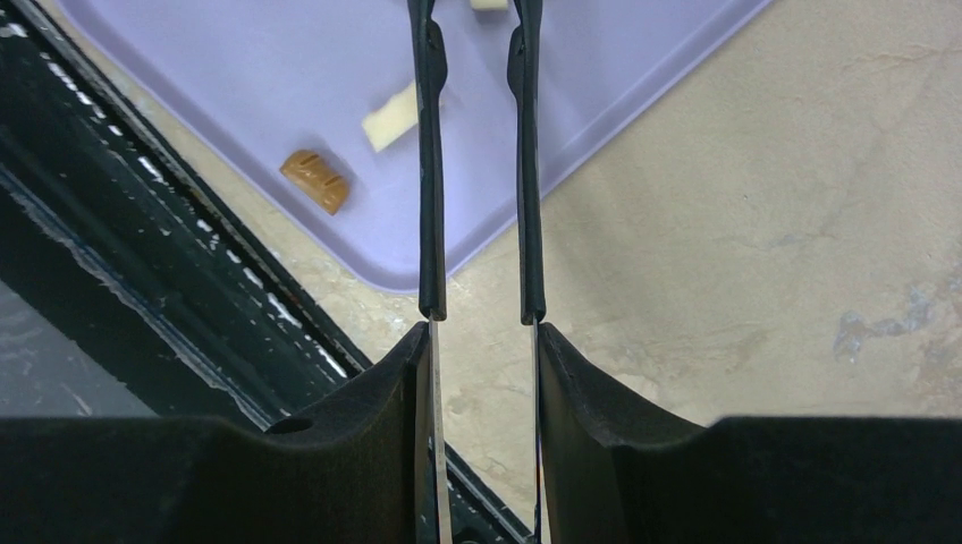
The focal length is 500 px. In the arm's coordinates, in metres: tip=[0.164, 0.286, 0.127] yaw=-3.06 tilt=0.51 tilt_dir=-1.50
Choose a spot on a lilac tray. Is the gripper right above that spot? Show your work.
Lilac tray: at (271, 73)
Going straight down, the gripper lands at: (486, 229)
Error right in the image ≈ -0.097 m
Error up in the image ≈ 0.074 m
Image right, in the arm's axes = (cos(yaw), sin(yaw)) = (cos(-3.06), sin(-3.06)) = (-0.997, -0.082)
Image up, in the arm's axes = (-sin(yaw), cos(yaw)) = (0.082, -0.997)
Move = error right * image right + error up * image up = -0.097 * (-0.997, -0.082) + 0.074 * (0.082, -0.997) = (0.103, -0.066) m
Target = tip + move = (0.164, 0.286) + (0.103, -0.066) = (0.267, 0.220) m
Length of the move = sqrt(0.103^2 + (-0.066)^2) = 0.122 m
Lined up (within 0.02 m)? 0.122 >= 0.02, so no
